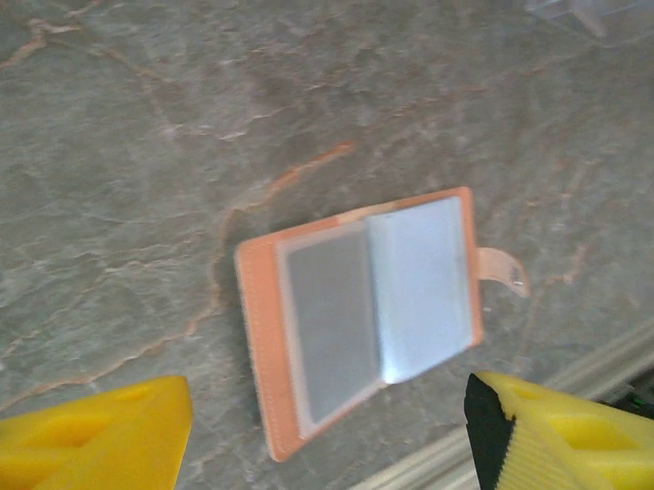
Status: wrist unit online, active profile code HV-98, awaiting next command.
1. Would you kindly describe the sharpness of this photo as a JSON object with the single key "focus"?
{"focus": "somewhat blurry"}
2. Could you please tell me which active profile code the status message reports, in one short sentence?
The active profile code is HV-98.
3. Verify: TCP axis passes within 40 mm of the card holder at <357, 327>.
No
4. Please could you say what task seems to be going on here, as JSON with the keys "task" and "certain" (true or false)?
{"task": "gripper over an open card holder, possibly about to pick it up or close it", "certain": false}
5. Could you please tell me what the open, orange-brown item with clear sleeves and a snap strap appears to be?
An open card holder
